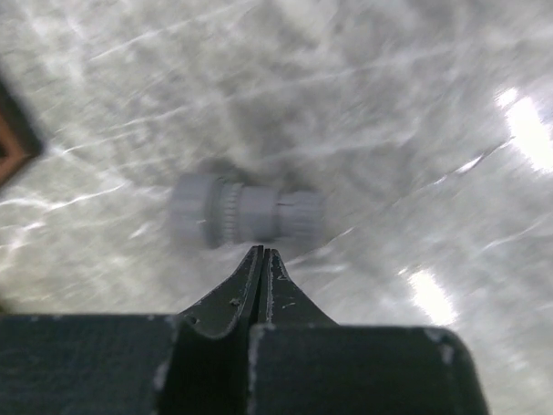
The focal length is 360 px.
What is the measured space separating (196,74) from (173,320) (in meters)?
0.143

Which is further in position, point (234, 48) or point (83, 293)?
point (83, 293)

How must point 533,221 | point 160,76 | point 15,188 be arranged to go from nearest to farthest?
1. point 533,221
2. point 160,76
3. point 15,188

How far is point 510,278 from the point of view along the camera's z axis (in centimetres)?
14.2

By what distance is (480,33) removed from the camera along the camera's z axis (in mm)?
126

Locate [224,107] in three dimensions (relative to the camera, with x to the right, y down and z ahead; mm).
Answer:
(-23, -44, 157)

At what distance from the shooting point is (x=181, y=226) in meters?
0.153

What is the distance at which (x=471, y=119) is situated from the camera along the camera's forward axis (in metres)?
0.133

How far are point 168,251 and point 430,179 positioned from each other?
0.424ft

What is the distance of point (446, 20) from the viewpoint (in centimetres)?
12.8

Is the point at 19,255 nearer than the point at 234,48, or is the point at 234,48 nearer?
the point at 234,48

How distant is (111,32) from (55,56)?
1.37 inches

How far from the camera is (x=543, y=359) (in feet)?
0.480

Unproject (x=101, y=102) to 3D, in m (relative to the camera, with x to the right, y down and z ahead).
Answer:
(-0.085, -0.051, 0.173)

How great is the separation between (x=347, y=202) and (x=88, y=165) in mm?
132

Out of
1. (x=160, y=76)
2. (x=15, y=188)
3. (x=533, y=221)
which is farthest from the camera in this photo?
(x=15, y=188)

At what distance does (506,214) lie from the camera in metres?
0.137

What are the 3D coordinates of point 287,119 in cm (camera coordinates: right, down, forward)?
(0.5, -3.7, 15.2)

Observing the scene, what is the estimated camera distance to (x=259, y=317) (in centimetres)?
7.9

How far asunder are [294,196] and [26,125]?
0.478 feet

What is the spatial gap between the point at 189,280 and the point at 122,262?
1.58 inches

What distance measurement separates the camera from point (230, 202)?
0.149m
